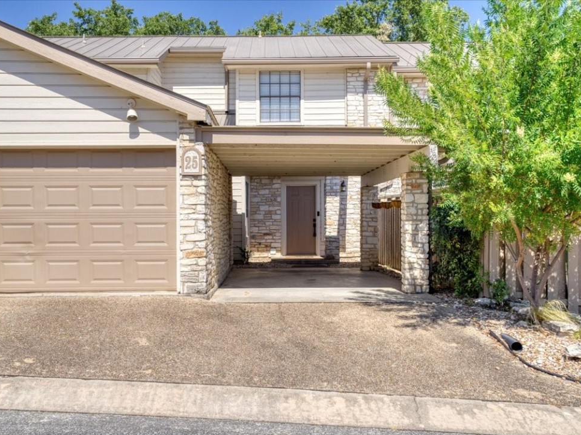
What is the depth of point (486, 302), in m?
6.297
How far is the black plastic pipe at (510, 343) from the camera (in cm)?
457.4
